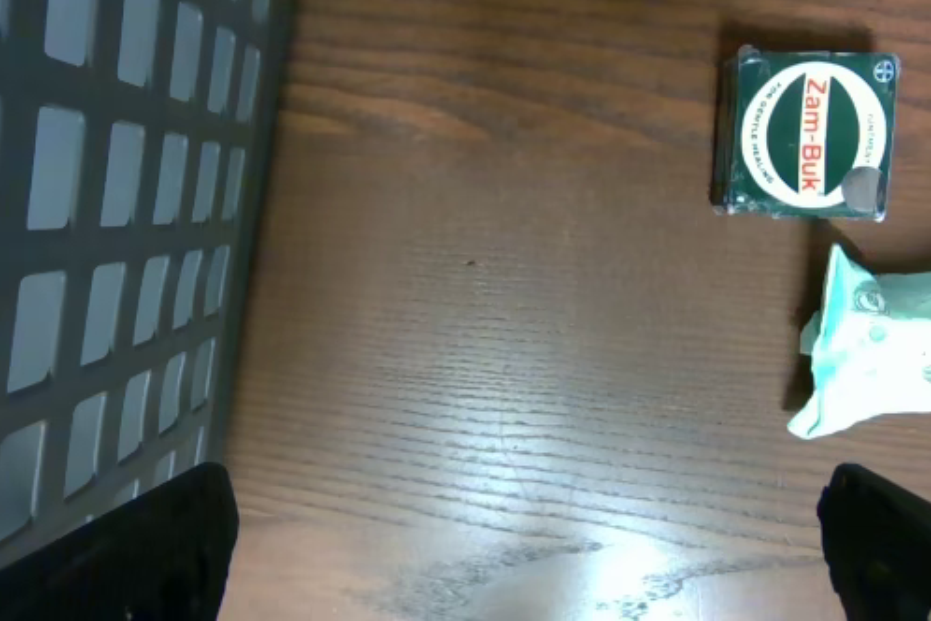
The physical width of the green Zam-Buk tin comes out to 6.5 cm.
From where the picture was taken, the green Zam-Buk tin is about 23.3 cm away.
